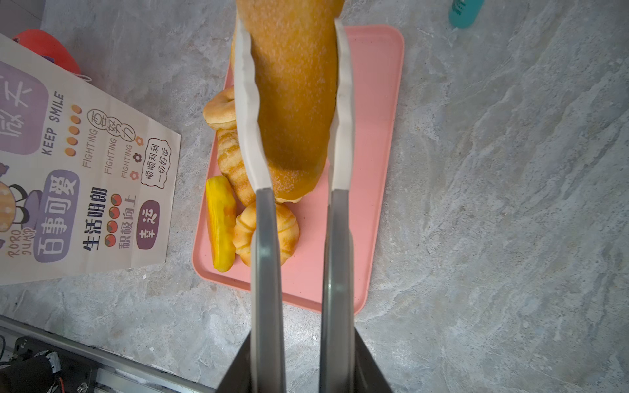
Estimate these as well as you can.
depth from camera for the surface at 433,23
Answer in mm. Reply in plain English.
305 millimeters or so.
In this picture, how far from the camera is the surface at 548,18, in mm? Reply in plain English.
That's 274 millimeters.
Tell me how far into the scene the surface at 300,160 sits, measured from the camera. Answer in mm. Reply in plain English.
It's about 119 millimeters away.
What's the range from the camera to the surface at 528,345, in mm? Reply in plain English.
The surface at 528,345 sits about 249 millimeters away.
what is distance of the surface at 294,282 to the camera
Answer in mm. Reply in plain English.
It's roughly 316 millimeters from the lens.
